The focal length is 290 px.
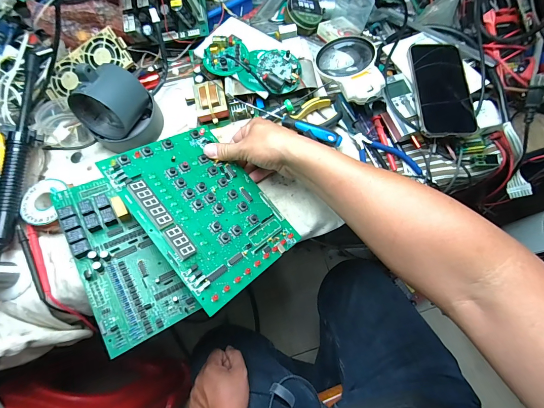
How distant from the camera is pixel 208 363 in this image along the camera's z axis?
47.9cm

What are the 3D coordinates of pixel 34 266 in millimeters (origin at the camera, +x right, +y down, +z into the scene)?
(-322, 85, 391)

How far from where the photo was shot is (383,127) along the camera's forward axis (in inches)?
17.76

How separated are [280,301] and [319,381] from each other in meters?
0.363

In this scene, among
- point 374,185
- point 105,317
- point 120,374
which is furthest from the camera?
point 120,374

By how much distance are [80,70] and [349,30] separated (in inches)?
16.94

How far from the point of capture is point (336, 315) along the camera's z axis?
1.947ft

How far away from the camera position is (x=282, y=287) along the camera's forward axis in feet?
3.350

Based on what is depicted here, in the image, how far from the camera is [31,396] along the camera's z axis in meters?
0.562

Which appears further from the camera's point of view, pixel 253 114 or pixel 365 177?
pixel 253 114

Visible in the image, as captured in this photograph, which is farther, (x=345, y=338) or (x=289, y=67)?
(x=345, y=338)

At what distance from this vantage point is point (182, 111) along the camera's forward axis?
1.581 ft

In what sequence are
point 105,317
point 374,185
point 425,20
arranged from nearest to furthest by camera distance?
point 374,185 → point 105,317 → point 425,20

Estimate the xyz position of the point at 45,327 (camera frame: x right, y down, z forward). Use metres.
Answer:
(-0.319, 0.173, 0.407)

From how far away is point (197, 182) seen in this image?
37.3 centimetres

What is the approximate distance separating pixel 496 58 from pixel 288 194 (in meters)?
0.368

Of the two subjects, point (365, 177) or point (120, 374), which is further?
point (120, 374)

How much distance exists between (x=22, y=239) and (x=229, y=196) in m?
0.289

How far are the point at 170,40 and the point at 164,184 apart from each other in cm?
28.3

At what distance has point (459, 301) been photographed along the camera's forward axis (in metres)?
0.249

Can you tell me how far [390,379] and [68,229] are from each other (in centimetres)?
51.1

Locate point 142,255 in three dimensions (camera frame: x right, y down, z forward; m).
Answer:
(-0.170, 0.068, 0.380)

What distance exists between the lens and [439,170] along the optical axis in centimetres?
45.1
